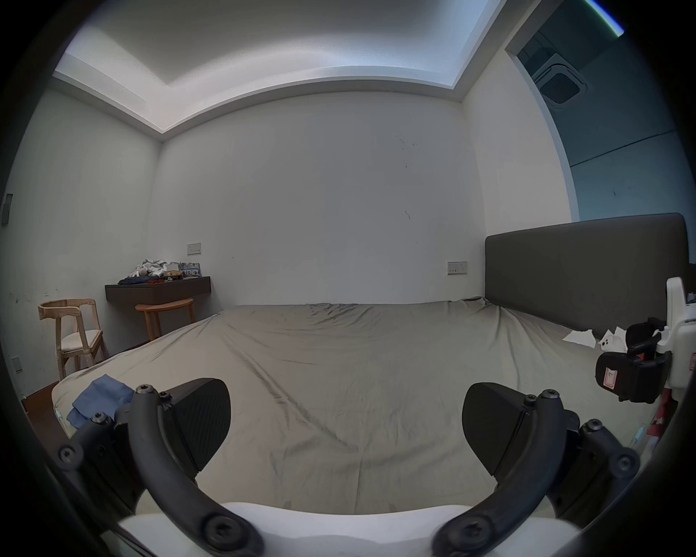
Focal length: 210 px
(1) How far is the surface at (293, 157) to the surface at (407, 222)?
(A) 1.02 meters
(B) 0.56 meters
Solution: A
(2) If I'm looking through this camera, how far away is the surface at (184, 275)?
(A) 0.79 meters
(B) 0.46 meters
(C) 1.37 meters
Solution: C
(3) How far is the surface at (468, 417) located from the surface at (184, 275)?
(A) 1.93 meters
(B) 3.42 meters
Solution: A
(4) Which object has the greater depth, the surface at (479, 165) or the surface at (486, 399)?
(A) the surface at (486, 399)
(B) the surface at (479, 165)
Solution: B
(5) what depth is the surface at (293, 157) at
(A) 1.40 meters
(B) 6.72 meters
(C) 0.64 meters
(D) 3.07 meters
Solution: A
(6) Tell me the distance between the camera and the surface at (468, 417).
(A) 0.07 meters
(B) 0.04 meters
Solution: A
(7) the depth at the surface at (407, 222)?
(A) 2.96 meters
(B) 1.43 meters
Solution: B
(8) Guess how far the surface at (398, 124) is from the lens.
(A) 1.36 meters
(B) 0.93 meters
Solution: A
